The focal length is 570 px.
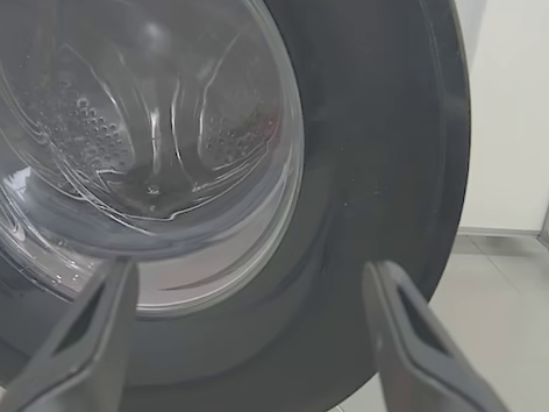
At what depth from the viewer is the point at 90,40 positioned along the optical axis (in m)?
0.486

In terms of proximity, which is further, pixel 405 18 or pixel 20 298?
pixel 20 298

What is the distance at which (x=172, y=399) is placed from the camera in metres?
0.392

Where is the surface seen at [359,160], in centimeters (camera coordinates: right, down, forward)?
(4.8, -2.5, 31.7)

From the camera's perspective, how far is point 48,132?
1.684 ft

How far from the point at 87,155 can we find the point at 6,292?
14.3 cm

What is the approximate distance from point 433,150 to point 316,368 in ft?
0.515

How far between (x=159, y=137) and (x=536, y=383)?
765 millimetres

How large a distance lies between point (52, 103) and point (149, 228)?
145 mm

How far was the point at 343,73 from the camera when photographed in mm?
305

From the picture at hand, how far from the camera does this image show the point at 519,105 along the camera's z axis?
1.189 metres

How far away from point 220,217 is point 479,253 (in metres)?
1.016

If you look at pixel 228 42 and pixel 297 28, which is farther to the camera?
pixel 228 42

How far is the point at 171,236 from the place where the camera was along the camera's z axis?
1.778ft

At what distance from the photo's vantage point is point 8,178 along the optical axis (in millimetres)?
504

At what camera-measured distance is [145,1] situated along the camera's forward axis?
46.9cm

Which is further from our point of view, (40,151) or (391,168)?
(40,151)

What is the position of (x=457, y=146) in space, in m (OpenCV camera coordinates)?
(0.094, -0.030, 0.293)

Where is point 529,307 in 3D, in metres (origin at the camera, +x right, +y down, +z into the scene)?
(0.525, 0.211, 1.167)

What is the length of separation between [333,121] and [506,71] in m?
0.966

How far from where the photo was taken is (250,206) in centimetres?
52.2
